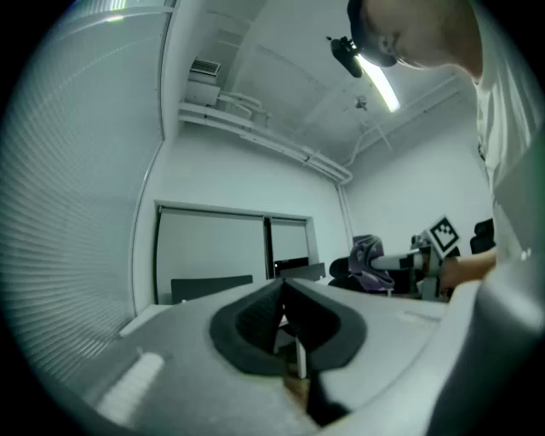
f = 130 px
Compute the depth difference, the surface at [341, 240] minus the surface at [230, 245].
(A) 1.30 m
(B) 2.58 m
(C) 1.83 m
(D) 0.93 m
(D)
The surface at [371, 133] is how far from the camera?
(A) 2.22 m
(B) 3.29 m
(A)
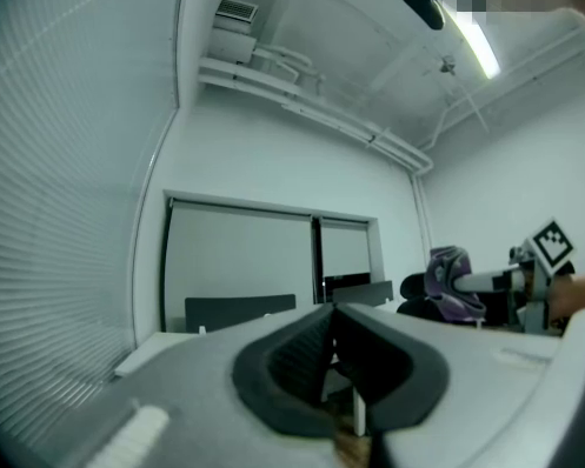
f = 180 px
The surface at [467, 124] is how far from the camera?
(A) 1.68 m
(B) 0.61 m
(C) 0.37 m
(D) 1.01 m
(A)
